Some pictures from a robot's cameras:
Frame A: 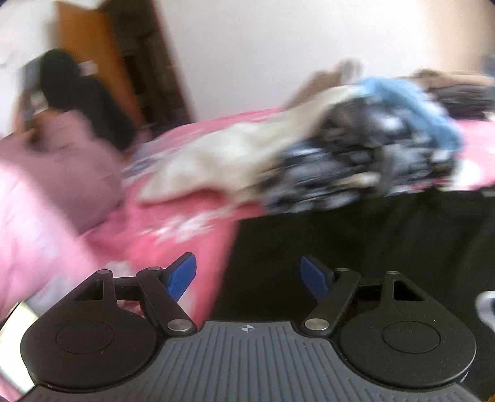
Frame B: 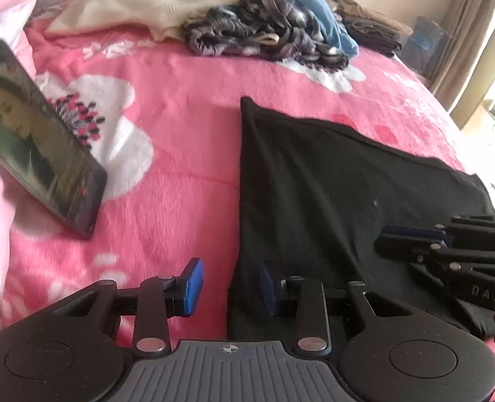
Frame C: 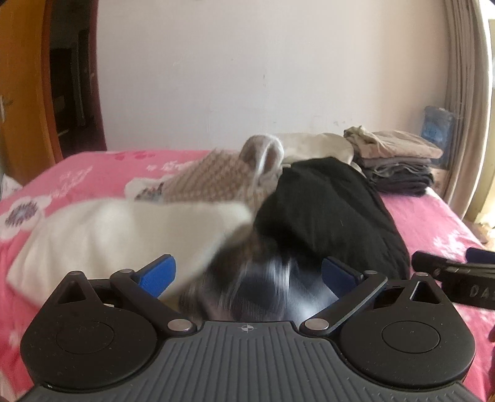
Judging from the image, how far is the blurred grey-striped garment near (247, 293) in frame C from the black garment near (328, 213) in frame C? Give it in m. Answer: They're about 0.132 metres apart.
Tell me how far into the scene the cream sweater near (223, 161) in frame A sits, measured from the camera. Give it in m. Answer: Looks like 0.347 metres.
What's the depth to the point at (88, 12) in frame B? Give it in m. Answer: Its depth is about 0.319 metres.
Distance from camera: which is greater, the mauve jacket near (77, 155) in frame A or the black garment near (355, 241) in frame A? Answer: Probably the mauve jacket.
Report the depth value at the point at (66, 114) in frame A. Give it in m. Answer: Depth: 0.307 metres.
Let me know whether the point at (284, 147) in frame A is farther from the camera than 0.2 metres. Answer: Yes.
